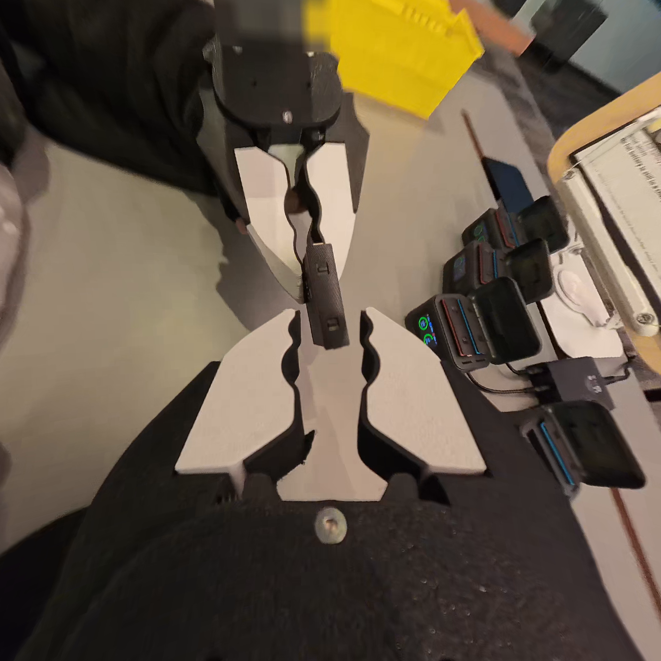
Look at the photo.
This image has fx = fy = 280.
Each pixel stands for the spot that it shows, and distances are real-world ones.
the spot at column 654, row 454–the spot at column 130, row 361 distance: 64.0 cm
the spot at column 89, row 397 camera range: 18.3 cm
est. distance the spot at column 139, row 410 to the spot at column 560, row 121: 425.1 cm
